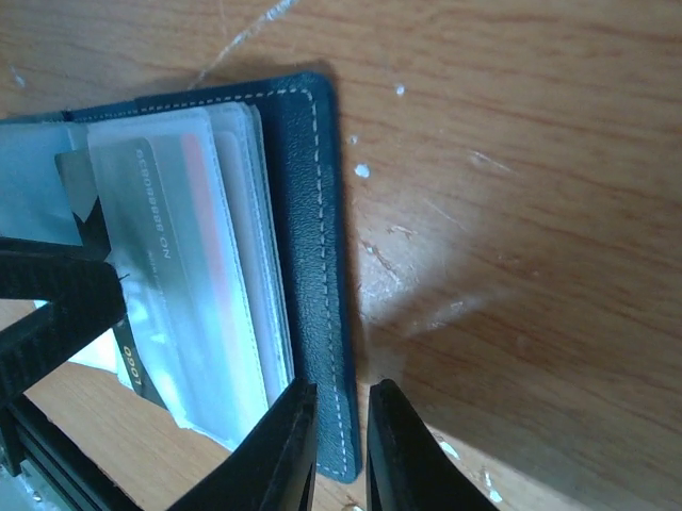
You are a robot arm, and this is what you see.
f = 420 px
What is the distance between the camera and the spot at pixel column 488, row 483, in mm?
The depth is 92 mm.

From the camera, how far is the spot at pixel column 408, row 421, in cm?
It's 6.9 cm away.

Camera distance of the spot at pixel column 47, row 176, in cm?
The depth is 13.0 cm.

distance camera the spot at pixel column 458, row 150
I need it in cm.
7.3 cm or so.

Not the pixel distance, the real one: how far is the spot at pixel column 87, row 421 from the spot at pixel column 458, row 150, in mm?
About 244 mm, straight-line.

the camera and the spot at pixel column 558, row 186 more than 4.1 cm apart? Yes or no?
yes

